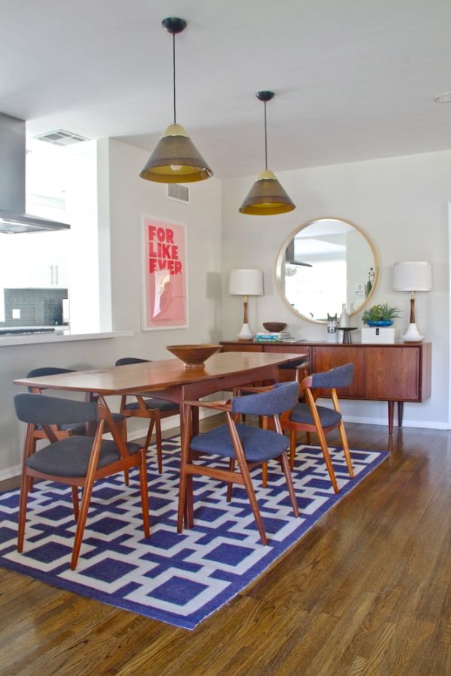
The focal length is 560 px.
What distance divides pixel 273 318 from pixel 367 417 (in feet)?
4.72

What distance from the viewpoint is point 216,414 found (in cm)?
607

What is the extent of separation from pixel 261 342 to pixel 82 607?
3740 mm

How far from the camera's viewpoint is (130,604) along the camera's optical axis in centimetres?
215

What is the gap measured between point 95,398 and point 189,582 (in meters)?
1.06

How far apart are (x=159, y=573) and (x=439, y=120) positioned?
3840 millimetres

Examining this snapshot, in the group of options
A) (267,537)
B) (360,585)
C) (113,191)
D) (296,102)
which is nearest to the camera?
(360,585)

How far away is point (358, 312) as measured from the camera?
222 inches

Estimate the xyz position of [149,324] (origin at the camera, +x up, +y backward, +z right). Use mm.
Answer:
(122, -5223, -708)

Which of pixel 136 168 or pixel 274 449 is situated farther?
pixel 136 168

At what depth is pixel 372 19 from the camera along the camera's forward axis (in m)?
2.84

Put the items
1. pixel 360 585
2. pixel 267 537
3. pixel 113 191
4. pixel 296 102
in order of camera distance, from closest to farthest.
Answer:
pixel 360 585 → pixel 267 537 → pixel 296 102 → pixel 113 191

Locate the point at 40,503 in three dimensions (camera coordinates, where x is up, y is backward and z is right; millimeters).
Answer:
(-966, -3281, -1076)

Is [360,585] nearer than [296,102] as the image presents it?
Yes

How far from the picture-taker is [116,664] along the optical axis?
180 centimetres

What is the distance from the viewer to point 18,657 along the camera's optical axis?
184cm

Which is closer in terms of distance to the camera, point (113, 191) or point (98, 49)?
point (98, 49)

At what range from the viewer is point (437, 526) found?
2.90 meters

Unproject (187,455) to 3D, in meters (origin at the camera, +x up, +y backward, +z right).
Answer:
(-0.59, -2.84, -0.19)

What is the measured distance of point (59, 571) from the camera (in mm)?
2422

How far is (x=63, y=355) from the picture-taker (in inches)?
169

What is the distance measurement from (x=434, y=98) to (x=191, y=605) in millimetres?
3560

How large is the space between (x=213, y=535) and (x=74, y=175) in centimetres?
352
